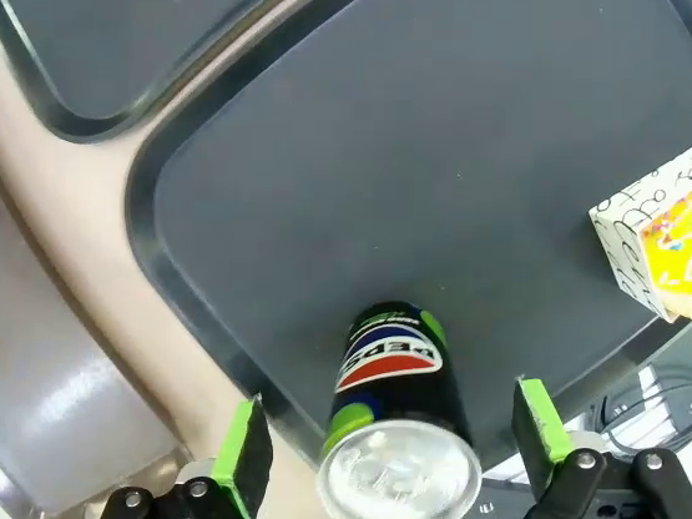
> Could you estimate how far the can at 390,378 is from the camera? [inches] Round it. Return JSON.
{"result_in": 6}
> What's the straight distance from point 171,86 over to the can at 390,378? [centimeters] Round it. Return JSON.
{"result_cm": 18}
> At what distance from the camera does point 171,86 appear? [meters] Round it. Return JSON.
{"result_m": 0.22}
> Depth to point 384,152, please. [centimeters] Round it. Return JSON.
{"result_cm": 22}
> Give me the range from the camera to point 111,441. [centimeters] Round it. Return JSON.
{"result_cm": 28}
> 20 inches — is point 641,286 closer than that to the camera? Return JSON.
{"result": true}
